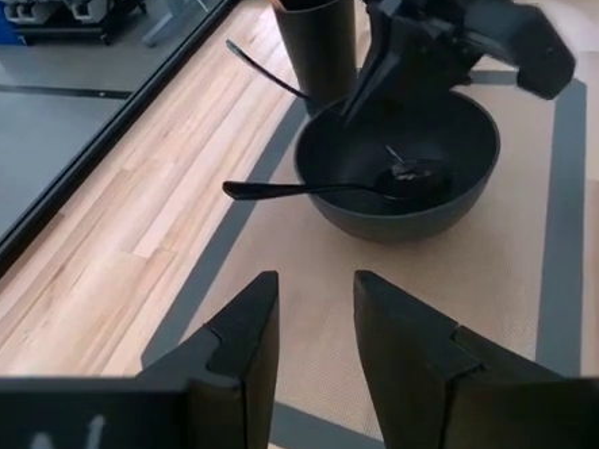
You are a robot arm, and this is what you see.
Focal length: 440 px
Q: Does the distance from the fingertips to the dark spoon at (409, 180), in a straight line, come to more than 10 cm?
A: yes
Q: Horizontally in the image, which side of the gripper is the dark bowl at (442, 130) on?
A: right
